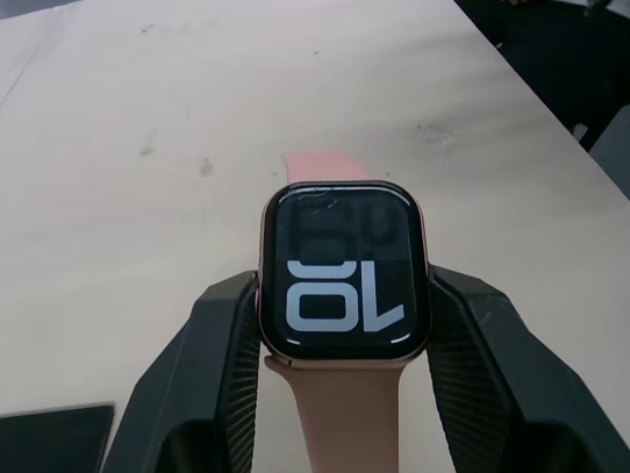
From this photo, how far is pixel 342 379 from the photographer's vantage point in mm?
88

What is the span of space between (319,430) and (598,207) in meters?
0.208

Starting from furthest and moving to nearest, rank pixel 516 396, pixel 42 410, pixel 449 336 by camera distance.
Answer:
pixel 42 410
pixel 449 336
pixel 516 396

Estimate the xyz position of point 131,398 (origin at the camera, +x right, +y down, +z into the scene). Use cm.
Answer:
(-2.5, 2.2, 6.2)

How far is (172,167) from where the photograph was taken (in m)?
0.319

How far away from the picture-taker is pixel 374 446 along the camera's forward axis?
0.090 m

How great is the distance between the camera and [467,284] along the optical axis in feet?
0.283

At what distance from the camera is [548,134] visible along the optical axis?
281 millimetres

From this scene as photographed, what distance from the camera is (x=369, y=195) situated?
0.100 meters

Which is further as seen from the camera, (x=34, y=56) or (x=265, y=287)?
(x=34, y=56)

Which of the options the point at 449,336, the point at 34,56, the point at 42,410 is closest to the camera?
the point at 449,336

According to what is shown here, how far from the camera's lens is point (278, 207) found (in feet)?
0.327

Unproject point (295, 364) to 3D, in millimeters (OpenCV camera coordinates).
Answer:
(-4, 24, 86)

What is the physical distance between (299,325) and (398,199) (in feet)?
0.115

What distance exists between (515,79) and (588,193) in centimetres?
13.9

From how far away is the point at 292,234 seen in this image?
0.316ft

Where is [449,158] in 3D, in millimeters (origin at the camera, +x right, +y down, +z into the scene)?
(80, -47, 278)

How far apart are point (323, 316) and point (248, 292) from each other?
1.5cm

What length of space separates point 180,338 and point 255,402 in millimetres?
26

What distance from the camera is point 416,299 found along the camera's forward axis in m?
0.088

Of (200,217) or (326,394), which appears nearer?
(326,394)

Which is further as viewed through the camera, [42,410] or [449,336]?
[42,410]

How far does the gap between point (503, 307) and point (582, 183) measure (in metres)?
0.209
